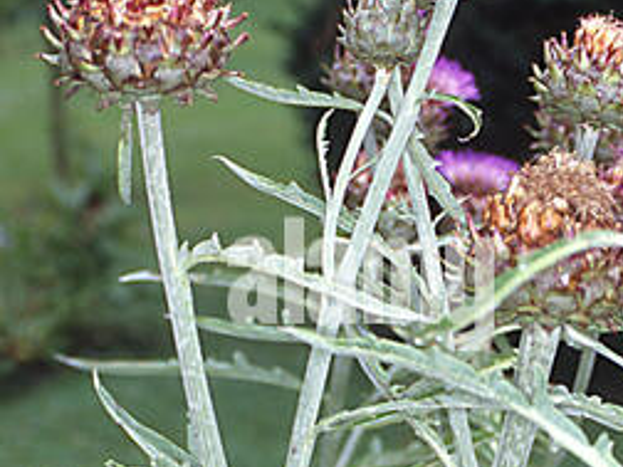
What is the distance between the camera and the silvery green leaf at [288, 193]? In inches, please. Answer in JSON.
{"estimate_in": 30.4}
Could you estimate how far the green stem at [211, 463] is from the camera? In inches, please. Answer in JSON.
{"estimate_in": 28.6}
